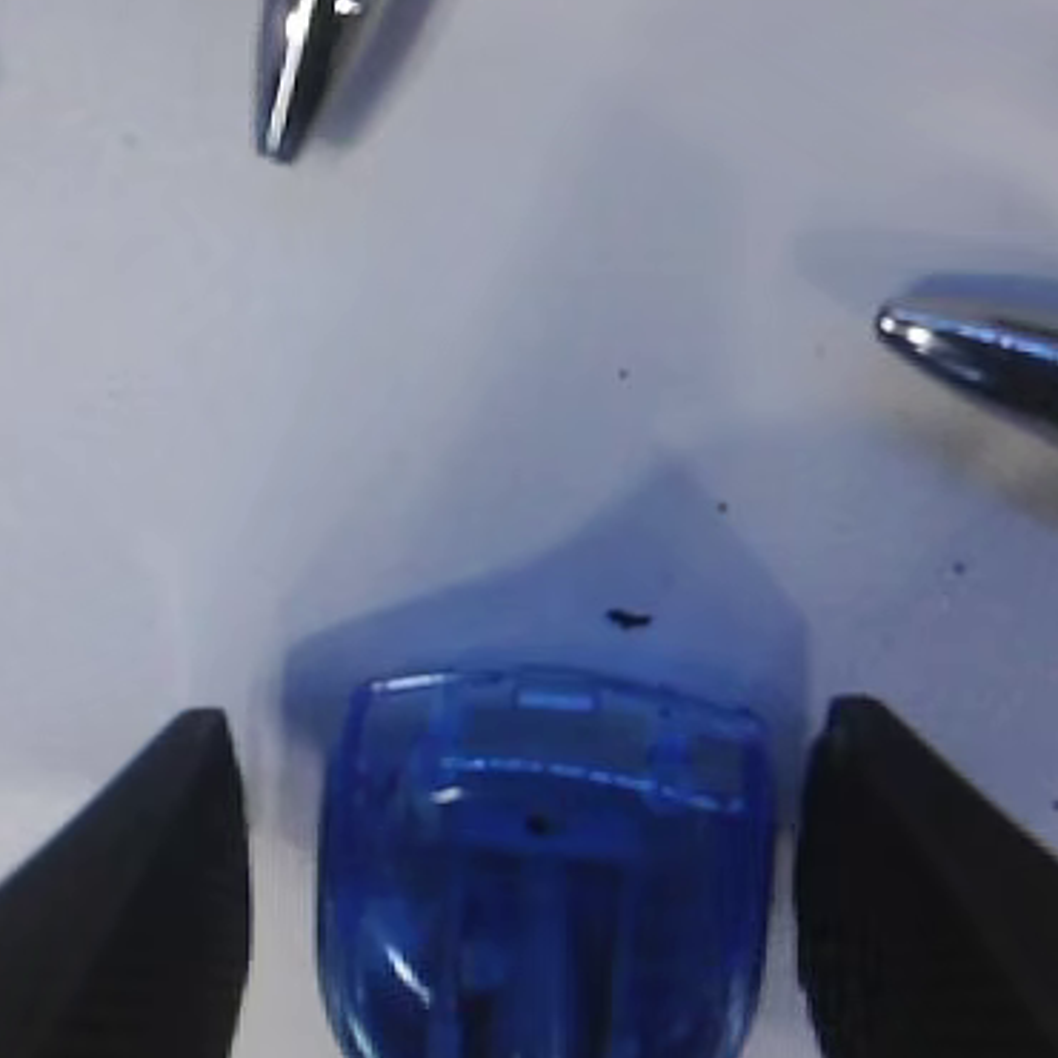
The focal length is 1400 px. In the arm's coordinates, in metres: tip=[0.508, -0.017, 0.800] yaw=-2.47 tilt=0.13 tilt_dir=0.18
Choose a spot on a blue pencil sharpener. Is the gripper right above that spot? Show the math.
Blue pencil sharpener: pixel (550, 916)
Where the gripper would land: (512, 743)
Error right in the image ≈ 0.005 m
Error up in the image ≈ -0.009 m
Image right, in the arm's axes = (cos(yaw), sin(yaw)) = (cos(-2.47), sin(-2.47)) = (-0.783, -0.622)
Image up, in the arm's axes = (-sin(yaw), cos(yaw)) = (0.622, -0.783)
Move = error right × image right + error up × image up = 0.005 × (-0.783, -0.622) + (-0.009) × (0.622, -0.783) = (-0.010, 0.004) m
Target = tip + move = (0.508, -0.017) + (-0.010, 0.004) = (0.498, -0.013) m
Length of the move = √((-0.010)² + 0.004²) = 0.011 m
Lined up (within 0.02 m)? 0.011 < 0.02, so yes
